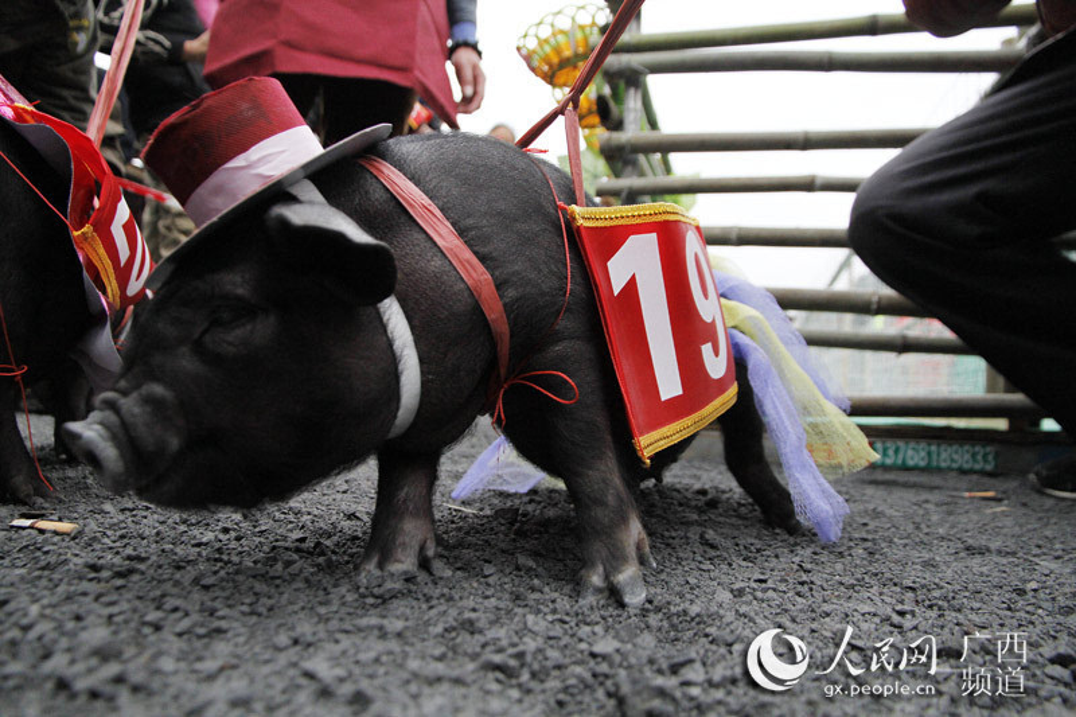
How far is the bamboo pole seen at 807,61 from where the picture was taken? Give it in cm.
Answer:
It's about 189.4 centimetres away.
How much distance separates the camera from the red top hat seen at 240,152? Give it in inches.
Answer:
It's 27.0 inches away.
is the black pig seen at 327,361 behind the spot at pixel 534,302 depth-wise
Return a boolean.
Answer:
False
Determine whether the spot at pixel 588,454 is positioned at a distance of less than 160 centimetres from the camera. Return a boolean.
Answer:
True
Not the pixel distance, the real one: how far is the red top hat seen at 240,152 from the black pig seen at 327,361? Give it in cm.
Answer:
approx 18.6 centimetres
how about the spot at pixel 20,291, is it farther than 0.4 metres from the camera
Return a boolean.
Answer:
True
